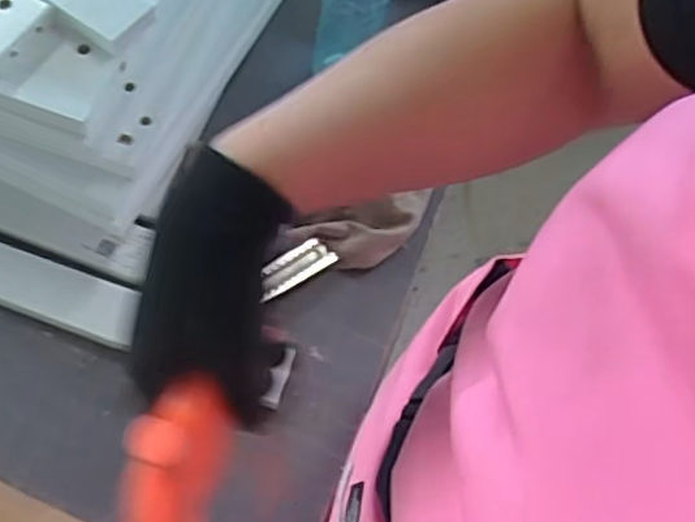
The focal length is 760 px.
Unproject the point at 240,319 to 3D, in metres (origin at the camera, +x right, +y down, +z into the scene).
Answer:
(-0.050, 0.026, 0.337)

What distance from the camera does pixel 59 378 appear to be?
2.006 feet

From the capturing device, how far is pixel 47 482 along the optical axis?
56.8cm

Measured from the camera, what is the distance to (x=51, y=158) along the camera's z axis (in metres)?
0.58

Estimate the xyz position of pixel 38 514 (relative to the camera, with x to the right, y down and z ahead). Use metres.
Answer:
(-0.229, 0.186, 0.528)

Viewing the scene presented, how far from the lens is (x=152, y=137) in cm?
60.1

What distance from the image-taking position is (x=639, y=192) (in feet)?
0.76

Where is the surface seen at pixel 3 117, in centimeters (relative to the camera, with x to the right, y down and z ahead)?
(-27.4, -11.3, 56.3)

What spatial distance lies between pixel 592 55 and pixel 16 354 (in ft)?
1.66

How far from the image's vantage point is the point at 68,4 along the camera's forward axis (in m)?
0.56

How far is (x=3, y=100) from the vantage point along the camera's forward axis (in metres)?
0.55

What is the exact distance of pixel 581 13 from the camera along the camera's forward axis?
0.34 meters

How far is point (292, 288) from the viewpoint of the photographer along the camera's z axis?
0.67 meters
